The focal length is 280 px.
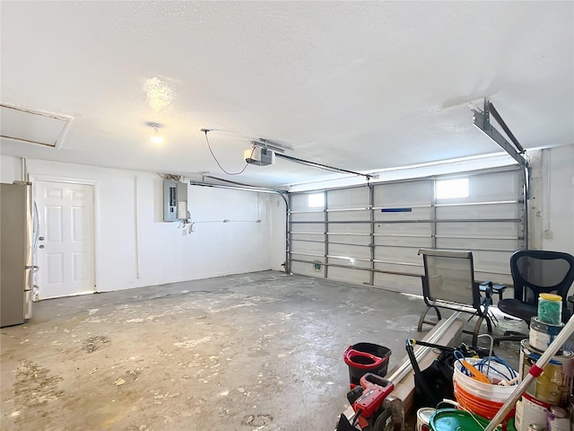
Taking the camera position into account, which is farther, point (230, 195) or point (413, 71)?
point (230, 195)

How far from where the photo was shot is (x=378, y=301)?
468cm

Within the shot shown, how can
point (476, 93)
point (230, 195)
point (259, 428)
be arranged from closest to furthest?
point (259, 428)
point (476, 93)
point (230, 195)

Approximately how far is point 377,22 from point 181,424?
8.55 feet

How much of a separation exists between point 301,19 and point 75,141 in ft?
11.3

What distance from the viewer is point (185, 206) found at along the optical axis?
6223mm

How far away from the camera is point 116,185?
5.41 m

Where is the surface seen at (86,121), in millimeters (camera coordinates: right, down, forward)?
(-2021, -945, 2828)

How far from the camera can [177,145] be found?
376 centimetres

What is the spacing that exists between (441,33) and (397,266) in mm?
4573

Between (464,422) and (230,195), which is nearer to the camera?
(464,422)

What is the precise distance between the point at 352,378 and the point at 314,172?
167 inches

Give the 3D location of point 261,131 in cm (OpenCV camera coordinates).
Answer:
(-29, -94, 315)

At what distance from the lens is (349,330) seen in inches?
131

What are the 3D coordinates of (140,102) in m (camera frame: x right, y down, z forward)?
(-1.25, -0.96, 2.38)

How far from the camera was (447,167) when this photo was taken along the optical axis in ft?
15.7

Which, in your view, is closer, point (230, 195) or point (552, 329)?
point (552, 329)

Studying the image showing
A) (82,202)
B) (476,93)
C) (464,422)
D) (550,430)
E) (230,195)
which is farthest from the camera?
(230,195)

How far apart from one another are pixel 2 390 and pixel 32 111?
7.56ft

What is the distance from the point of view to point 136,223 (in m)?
5.65

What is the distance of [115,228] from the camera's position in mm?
5371

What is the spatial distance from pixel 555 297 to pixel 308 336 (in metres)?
2.35

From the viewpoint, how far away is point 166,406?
196cm
